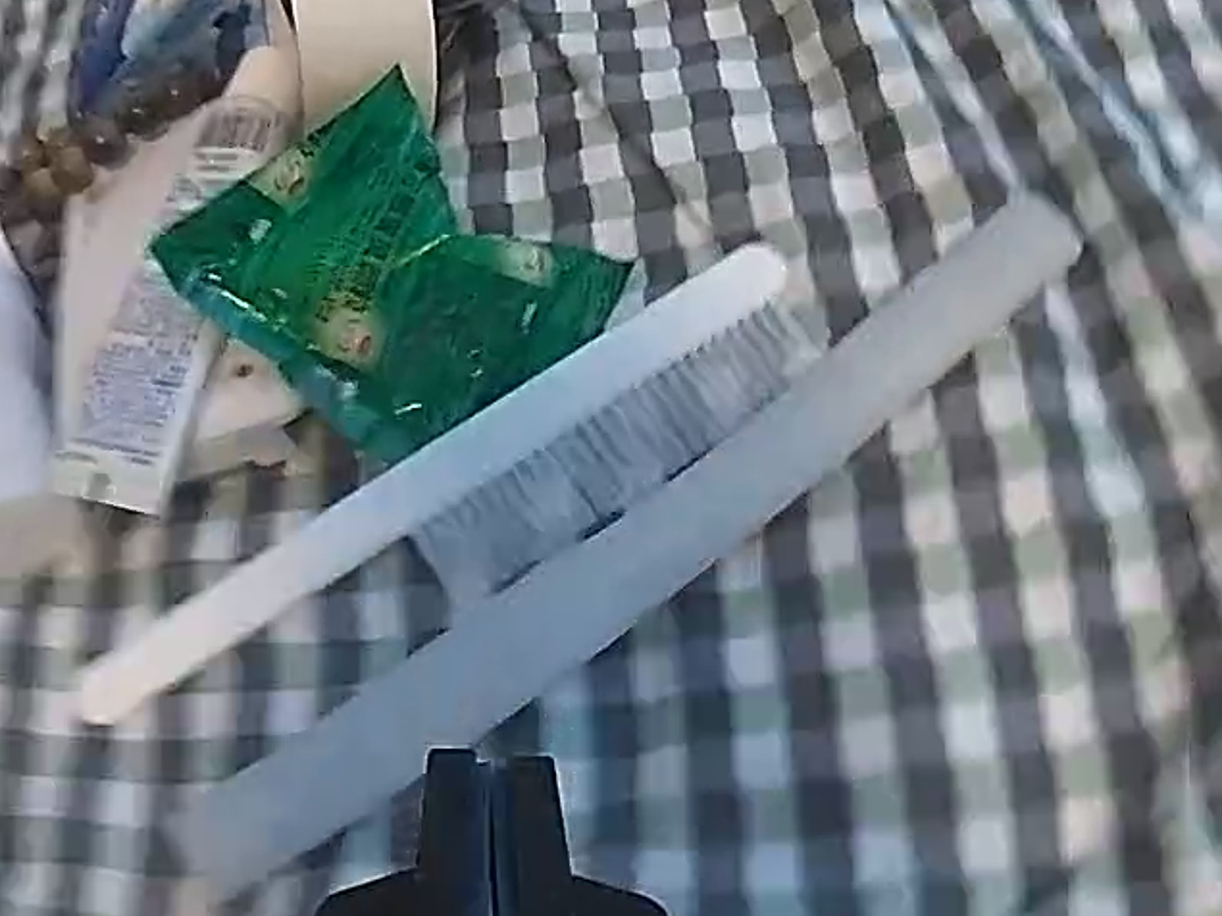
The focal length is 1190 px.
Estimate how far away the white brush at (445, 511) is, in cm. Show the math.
Real size: about 3.1 cm
Opposite edges: (410, 456), (493, 586)
Size in pixels = sqrt((493 - 410)^2 + (586 - 456)^2) = 154 px
Distance from the camera = focal length * real size / size in pixels = 1190 * 3.1 / 154 = 24.0 cm
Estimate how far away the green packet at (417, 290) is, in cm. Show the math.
Real size: about 7.0 cm
Opposite edges: (268, 161), (522, 382)
Size in pixels = sqrt((522 - 268)^2 + (382 - 161)^2) = 337 px
Distance from the camera = focal length * real size / size in pixels = 1190 * 7.0 / 337 = 24.7 cm
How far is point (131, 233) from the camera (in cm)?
27.0
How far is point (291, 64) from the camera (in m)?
0.256
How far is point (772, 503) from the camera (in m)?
0.215
